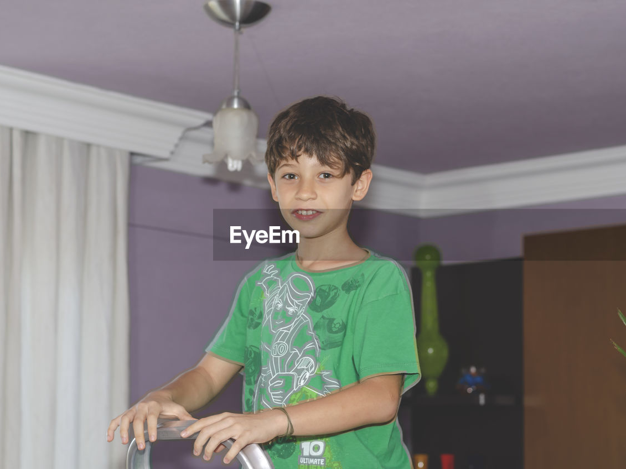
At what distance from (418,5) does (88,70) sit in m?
1.19

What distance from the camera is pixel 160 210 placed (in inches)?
139

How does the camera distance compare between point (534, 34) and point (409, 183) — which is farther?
point (409, 183)

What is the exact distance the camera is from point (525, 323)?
157 inches

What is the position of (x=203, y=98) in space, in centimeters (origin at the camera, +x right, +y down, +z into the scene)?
(-40, -50, 319)

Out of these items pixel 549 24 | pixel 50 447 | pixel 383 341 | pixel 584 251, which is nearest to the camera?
pixel 383 341

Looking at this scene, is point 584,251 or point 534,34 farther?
point 584,251

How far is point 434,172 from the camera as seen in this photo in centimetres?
432

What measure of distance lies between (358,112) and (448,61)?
164cm

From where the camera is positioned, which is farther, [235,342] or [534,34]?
[534,34]

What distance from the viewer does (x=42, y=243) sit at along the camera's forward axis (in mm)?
3048

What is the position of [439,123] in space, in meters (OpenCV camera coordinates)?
(0.51, -0.44, 3.44)

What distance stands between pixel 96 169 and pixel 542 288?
2.06 meters

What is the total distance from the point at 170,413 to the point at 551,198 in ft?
10.7

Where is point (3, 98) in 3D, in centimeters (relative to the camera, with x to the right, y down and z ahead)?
(-106, -47, 295)

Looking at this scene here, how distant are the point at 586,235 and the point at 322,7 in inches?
80.6

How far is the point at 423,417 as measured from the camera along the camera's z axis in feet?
14.6

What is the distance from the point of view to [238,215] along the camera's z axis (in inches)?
153

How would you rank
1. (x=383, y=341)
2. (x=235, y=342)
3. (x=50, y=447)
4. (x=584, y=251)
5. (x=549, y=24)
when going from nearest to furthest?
(x=383, y=341) < (x=235, y=342) < (x=549, y=24) < (x=50, y=447) < (x=584, y=251)

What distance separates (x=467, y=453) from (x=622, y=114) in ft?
6.16

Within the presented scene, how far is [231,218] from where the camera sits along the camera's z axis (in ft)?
12.7

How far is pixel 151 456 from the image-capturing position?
11.2ft

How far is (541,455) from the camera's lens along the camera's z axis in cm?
386
